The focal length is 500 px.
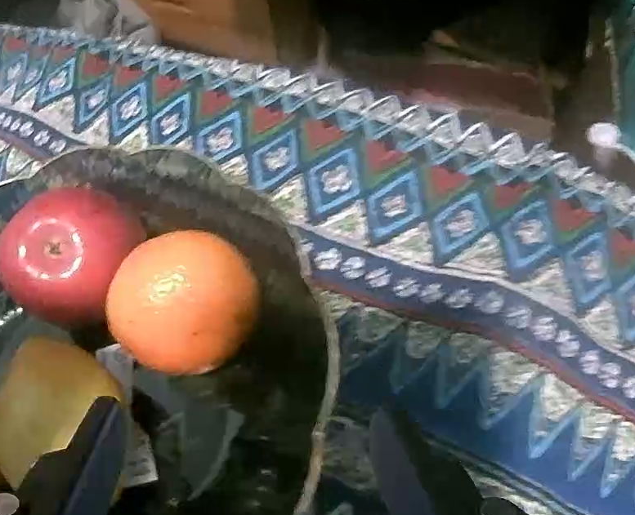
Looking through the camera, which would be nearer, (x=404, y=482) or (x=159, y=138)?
(x=404, y=482)

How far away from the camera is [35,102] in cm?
30.8

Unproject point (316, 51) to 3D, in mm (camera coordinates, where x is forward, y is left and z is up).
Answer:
(807, -7, 350)

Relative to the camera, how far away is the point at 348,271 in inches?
9.68

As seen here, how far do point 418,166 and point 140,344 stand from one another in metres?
0.166

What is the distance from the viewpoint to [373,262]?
0.805 ft

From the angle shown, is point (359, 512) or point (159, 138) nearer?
point (359, 512)

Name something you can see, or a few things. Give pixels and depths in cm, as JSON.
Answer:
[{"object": "apple", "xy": [61, 255], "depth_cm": 20.3}, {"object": "orange", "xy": [184, 299], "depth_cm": 19.3}]

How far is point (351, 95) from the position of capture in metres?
0.280

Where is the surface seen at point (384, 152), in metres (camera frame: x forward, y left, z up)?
(0.266, -0.037, 0.056)

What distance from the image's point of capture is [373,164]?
265 millimetres

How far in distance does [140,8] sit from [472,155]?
75.2cm

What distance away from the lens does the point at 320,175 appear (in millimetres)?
267

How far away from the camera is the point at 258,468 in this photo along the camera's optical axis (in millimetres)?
197

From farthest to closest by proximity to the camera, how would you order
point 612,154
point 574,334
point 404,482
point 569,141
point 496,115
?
1. point 496,115
2. point 569,141
3. point 612,154
4. point 574,334
5. point 404,482

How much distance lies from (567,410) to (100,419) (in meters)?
0.185

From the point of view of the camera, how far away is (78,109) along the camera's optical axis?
306 millimetres

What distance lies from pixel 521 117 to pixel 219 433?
0.525m
